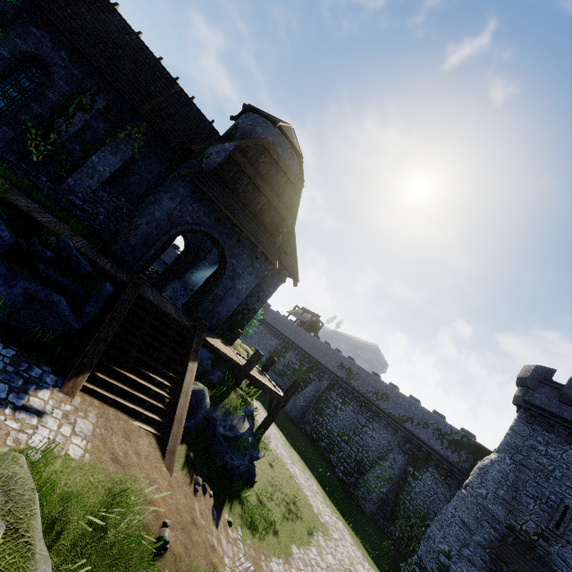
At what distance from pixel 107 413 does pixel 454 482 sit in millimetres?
26584

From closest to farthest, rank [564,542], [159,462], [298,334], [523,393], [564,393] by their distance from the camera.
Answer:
[159,462] → [564,542] → [564,393] → [523,393] → [298,334]

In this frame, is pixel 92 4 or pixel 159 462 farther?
pixel 92 4

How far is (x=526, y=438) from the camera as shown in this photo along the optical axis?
63.3 feet

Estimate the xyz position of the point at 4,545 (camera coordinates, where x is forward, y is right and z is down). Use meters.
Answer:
(3.26, -3.22, 2.96)

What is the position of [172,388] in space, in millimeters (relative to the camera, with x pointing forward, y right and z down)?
(9094, -3595, 3254)

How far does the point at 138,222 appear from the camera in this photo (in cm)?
1217

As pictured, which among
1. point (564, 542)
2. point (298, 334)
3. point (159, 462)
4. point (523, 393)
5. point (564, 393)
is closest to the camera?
point (159, 462)

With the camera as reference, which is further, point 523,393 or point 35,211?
point 523,393

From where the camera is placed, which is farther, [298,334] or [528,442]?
[298,334]

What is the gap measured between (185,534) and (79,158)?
1519cm

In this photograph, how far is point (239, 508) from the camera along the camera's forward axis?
36.1 feet

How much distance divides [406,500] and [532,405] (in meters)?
12.6

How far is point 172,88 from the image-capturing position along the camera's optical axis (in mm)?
15305

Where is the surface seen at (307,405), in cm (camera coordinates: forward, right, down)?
(3622, 266, 1511)

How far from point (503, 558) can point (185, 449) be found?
1976 cm

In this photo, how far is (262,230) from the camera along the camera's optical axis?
14.6m

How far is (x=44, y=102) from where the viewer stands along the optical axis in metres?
12.3

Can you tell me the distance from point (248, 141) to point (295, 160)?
228 inches

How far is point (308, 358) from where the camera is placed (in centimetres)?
4147

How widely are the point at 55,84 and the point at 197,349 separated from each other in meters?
13.0

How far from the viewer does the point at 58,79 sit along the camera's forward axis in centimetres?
1235

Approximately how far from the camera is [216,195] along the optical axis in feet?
42.3
